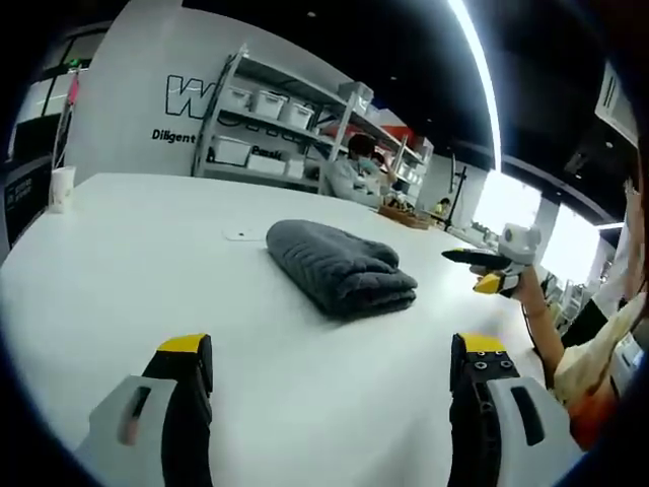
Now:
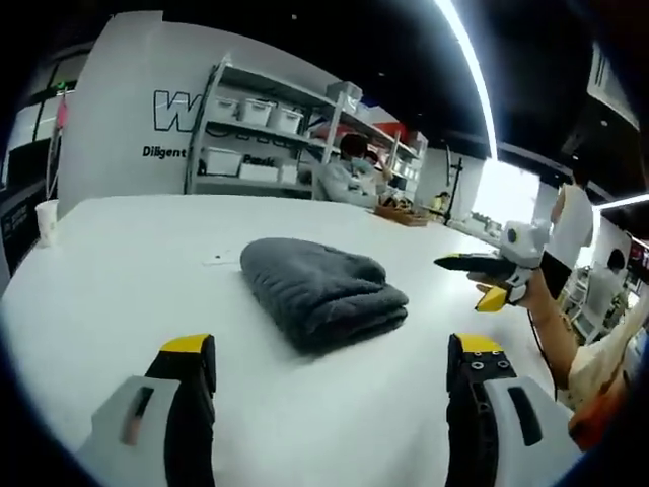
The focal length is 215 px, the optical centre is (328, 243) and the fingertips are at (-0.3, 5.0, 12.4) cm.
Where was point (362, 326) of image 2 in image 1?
[380, 300]
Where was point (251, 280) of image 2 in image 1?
[280, 255]
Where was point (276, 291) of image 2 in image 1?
[309, 262]
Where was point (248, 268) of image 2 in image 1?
[275, 245]
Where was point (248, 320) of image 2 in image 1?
[274, 291]
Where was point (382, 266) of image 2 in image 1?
[395, 252]
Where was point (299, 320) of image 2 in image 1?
[333, 285]
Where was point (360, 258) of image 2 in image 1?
[377, 244]
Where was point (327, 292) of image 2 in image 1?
[355, 264]
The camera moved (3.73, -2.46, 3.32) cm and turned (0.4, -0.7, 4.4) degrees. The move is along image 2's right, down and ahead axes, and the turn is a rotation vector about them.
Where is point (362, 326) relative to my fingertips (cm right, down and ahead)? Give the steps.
Same point in image 1: (380, 300)
Lens distortion: too large to triangulate
Depth: about 23.0 cm
Right of the camera: about 3.8 cm
Down from the camera: about 9.4 cm
From the fingertips = (right, down, depth) - fingertips = (3.8, 9.4, 23.0) - (-0.3, 5.0, 12.4) = (4.1, 4.4, 10.6) cm
Is that point where the fingertips would close? no
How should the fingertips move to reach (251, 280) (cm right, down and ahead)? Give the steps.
Same point in image 1: (280, 255)
Lens distortion: too large to triangulate
Depth: about 26.3 cm
Right of the camera: about -9.9 cm
Down from the camera: about 4.8 cm
From the fingertips = (right, down, depth) - fingertips = (-9.9, 4.8, 26.3) - (-0.3, 5.0, 12.4) = (-9.6, -0.2, 13.9) cm
Is that point where the fingertips would close? no
